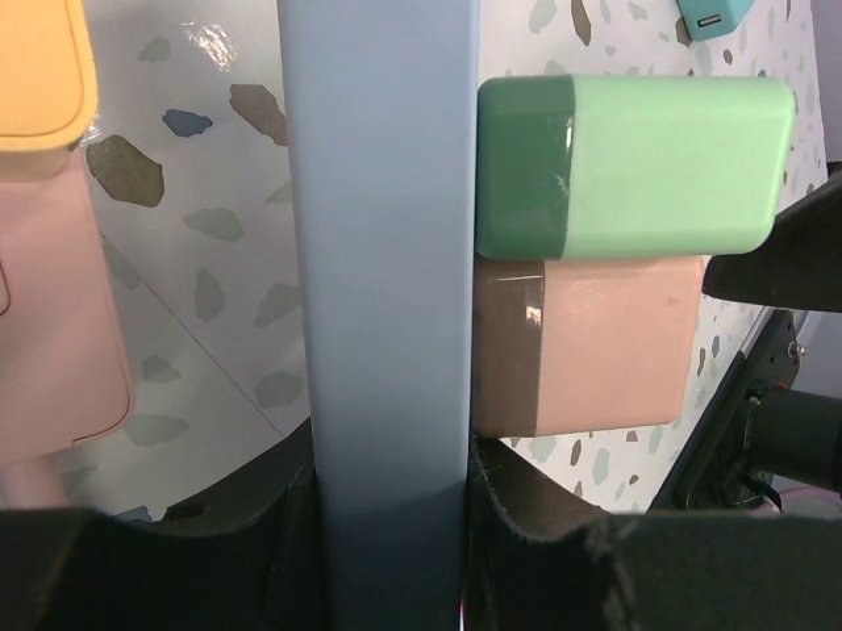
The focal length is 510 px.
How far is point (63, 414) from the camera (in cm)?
10.3
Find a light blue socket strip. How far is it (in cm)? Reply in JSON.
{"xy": [378, 71], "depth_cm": 6.6}
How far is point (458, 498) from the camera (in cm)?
7.9
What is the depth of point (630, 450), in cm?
30.1
